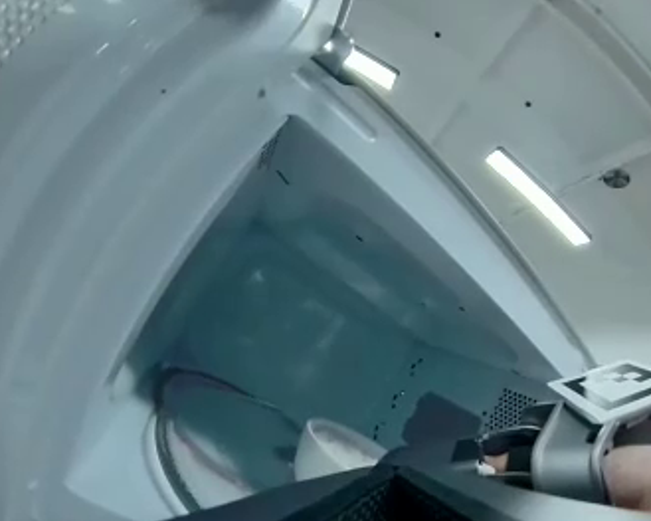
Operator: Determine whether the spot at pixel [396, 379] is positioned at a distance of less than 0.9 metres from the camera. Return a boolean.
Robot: True
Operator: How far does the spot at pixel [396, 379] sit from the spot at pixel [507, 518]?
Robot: 0.37 metres.
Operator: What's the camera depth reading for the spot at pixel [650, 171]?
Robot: 1.81 metres.
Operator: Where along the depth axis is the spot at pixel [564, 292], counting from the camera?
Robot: 3.04 metres.
